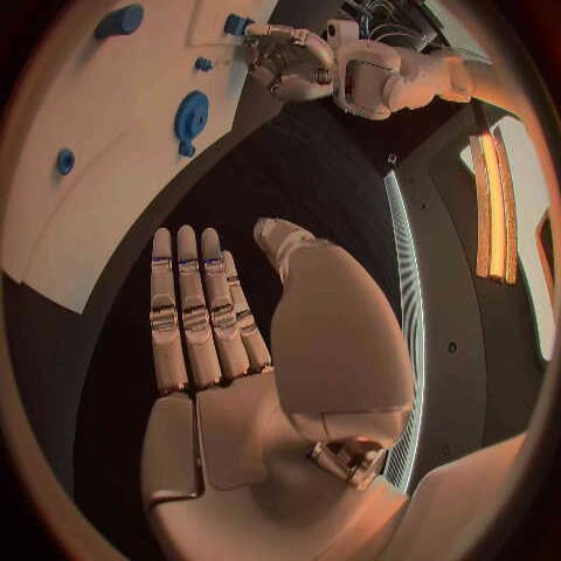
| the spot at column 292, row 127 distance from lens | 121 centimeters |
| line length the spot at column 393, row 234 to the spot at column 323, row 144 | 113 centimeters |
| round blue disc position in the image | column 191, row 117 |
